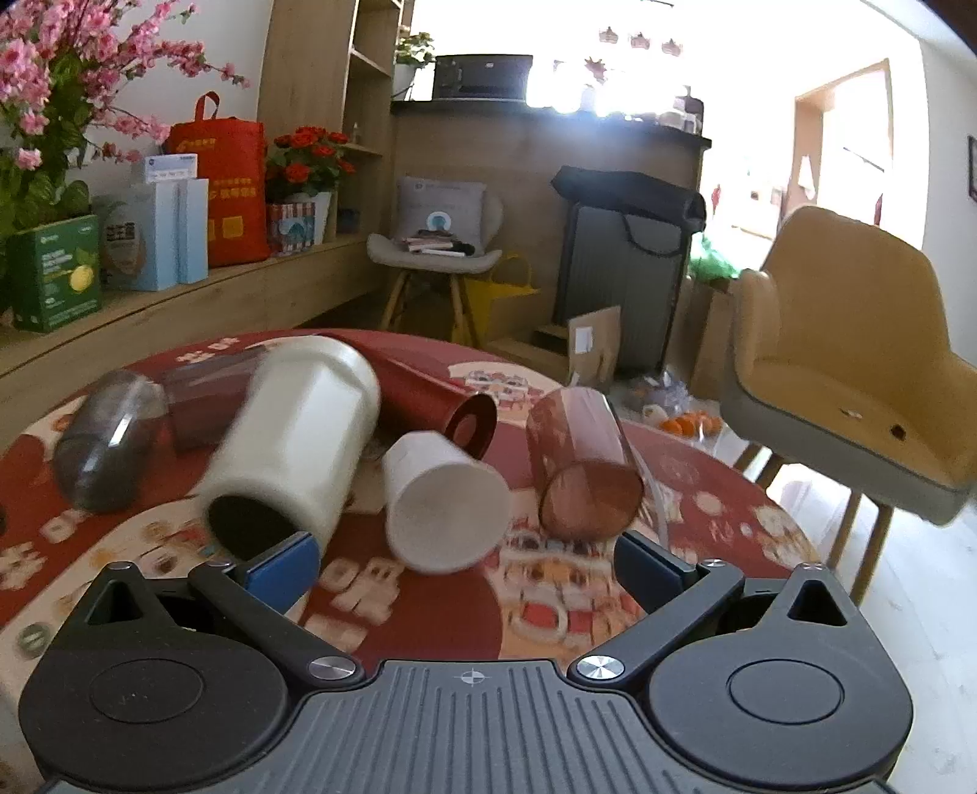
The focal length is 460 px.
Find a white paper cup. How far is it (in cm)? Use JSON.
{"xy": [449, 502], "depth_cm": 22.5}
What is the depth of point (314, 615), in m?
0.200
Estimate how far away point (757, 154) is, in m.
2.723
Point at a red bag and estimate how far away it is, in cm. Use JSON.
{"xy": [229, 147], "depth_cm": 87.9}
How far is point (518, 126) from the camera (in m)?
1.594
